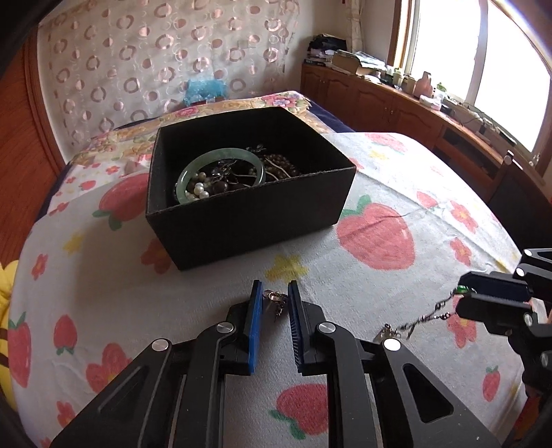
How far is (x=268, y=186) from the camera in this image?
10.8 centimetres

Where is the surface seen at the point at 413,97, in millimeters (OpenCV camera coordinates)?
(988, -987, 1038)

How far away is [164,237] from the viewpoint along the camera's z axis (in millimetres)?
105

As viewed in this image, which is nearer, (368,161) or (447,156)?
(368,161)

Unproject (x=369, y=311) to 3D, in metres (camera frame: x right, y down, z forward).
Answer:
(0.062, 0.051, 0.124)

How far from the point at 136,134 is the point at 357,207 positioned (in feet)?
3.904

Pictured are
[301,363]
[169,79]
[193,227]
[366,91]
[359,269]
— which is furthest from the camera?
[169,79]

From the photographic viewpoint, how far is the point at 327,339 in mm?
71

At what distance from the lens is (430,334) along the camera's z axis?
110 millimetres

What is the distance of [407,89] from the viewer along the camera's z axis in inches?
43.43

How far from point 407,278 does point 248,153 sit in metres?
0.163

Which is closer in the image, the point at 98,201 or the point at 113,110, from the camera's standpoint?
the point at 98,201

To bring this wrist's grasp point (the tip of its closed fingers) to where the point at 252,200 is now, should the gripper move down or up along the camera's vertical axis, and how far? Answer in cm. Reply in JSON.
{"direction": "up", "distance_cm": 5.3}

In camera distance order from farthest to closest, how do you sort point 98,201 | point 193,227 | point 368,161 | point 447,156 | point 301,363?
point 447,156
point 368,161
point 98,201
point 193,227
point 301,363

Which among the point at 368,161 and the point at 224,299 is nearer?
the point at 224,299

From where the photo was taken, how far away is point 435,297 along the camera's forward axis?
0.421ft

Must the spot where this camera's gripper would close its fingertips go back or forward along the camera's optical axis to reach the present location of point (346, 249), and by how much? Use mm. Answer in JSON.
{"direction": "forward", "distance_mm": 24}

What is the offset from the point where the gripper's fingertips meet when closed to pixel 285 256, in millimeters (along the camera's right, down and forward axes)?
(7, -20, 18)

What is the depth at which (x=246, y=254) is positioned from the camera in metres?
0.148

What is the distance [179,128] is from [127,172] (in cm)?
70.1

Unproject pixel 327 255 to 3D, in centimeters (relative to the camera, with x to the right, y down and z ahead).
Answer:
(3.7, 1.5, 15.0)

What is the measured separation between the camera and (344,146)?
0.259 m

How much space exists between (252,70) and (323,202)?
201.9 centimetres

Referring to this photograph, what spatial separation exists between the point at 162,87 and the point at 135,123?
0.693 metres

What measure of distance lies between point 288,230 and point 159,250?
3.87 inches

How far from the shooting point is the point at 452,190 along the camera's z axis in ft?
0.750

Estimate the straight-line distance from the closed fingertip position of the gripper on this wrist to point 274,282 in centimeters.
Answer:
0.6
